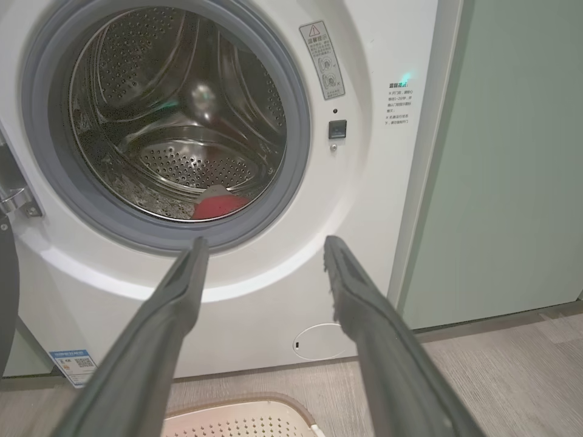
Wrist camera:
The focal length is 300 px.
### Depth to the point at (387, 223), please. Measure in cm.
43.2cm.

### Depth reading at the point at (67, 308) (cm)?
44.1cm.

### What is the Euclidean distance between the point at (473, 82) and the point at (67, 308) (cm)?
63.8cm.

